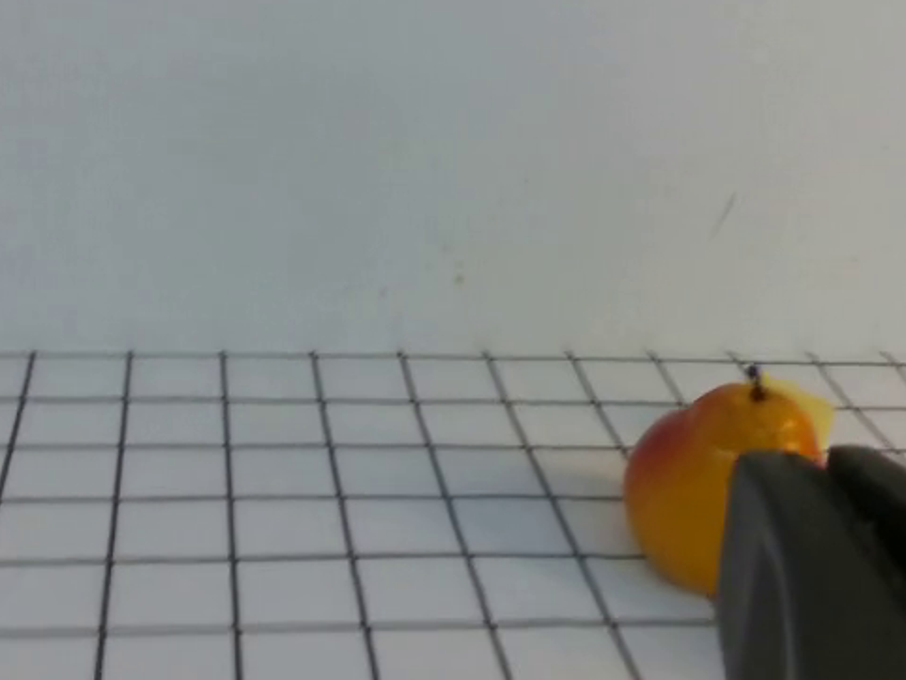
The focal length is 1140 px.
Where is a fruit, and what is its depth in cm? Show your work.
Position in the image: (681, 464)
Endpoints: (646, 554), (776, 389)
Apparent size = √((776 − 646)² + (554 − 389)²) = 210 px
Physical size ≈ 8.6 cm
Depth = focal length × physical size ÷ apparent size = 1140 × 8.6 ÷ 210 = 46.7 cm
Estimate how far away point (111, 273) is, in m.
0.570
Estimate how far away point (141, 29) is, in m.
0.523
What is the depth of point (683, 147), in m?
0.599
